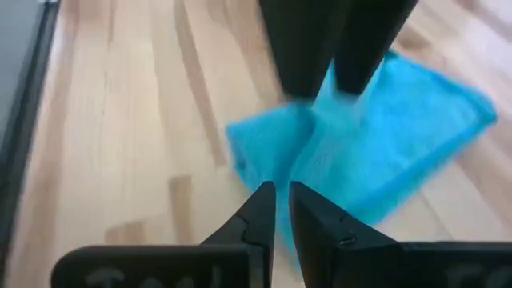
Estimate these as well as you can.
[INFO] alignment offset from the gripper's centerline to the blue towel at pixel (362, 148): 7.6 centimetres to the right and 2.1 centimetres down
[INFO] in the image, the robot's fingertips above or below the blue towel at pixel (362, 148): below
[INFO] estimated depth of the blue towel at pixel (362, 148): 21.0 centimetres
